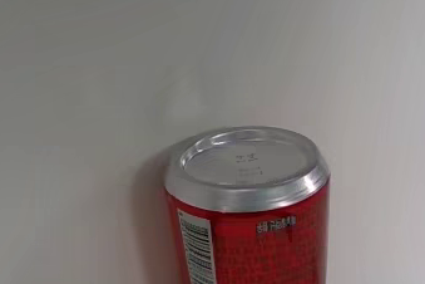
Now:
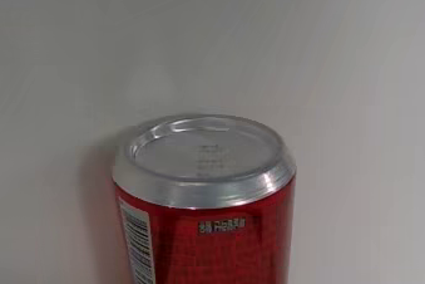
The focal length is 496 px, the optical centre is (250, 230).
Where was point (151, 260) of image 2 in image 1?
[211, 263]
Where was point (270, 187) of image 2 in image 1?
[311, 188]
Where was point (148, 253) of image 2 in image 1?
[208, 256]
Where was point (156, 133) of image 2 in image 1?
[199, 147]
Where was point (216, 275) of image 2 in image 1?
[271, 271]
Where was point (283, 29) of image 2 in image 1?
[298, 42]
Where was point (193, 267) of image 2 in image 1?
[251, 265]
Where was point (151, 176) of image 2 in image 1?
[208, 187]
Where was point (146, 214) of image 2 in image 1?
[206, 221]
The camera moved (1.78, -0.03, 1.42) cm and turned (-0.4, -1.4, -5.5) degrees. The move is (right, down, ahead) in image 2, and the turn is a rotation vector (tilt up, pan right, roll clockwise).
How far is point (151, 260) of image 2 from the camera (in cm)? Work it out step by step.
Match in image 1: (211, 263)
Lens distortion: small
With the camera's turn undone = (211, 263) rotated by (0.4, 1.4, 5.5) degrees = (220, 256)
Parallax in x = 220 - 151 = 69 px
Pixels from centre = 220 - 250 = -30 px
Depth = (focal length * move right - pixels from centre * move ahead) / parallax = (496 * 1.78 - (-30) * 1.42) / 69 = (882.88 - (-42.6)) / 69 = 925.48 / 69 = 13.4 cm
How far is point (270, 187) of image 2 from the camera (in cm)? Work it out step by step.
Match in image 1: (311, 188)
Lens distortion: small
With the camera's turn undone = (311, 188) rotated by (0.4, 1.4, 5.5) degrees = (327, 191)
Parallax in x = 327 - 270 = 57 px
Pixels from centre = 327 - 250 = 77 px
Depth = (focal length * move right - pixels from centre * move ahead) / parallax = (496 * 1.78 - 77 * 1.42) / 57 = (882.88 - 109.34) / 57 = 773.54 / 57 = 13.6 cm
